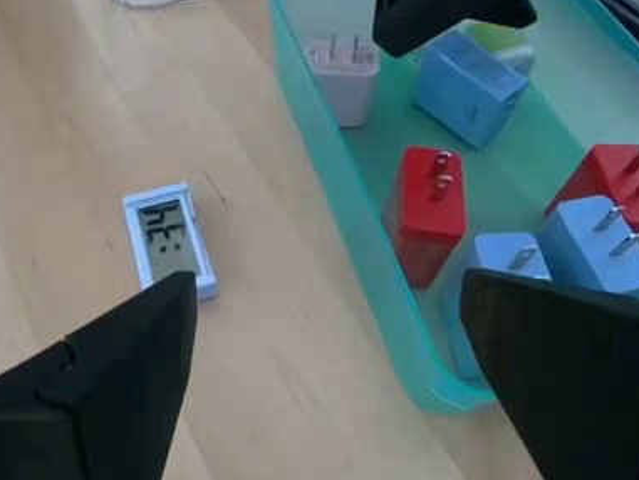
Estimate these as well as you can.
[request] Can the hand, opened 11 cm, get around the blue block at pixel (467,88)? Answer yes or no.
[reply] yes
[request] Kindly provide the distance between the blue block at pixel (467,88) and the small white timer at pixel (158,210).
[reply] around 18.5 cm
